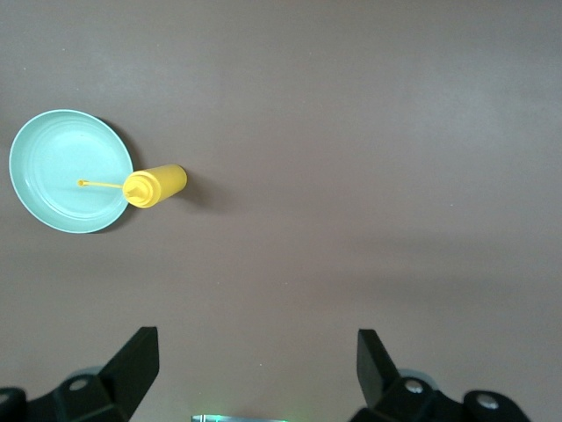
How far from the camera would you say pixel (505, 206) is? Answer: approx. 57.6 cm
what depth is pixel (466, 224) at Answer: approx. 58.3 cm
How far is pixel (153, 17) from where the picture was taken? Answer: approx. 51.7 cm
